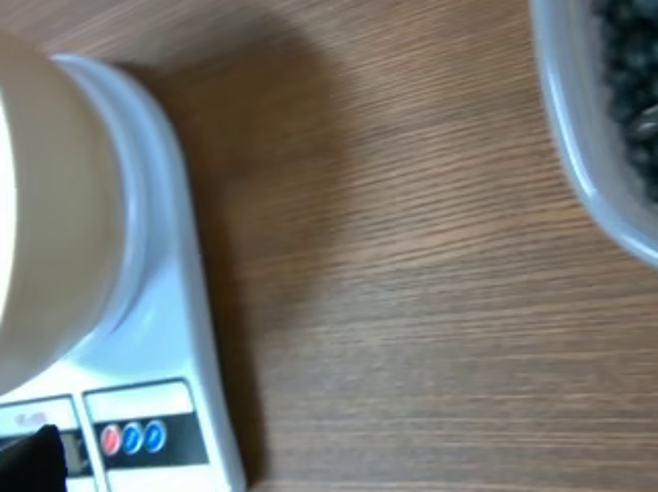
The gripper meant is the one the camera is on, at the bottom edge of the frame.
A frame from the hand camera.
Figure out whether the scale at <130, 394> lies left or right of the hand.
Left, that's it.
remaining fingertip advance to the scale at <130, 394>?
0.164 meters or so.
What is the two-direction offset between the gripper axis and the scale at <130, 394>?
Shift 0.116 meters to the left and 0.118 meters down.
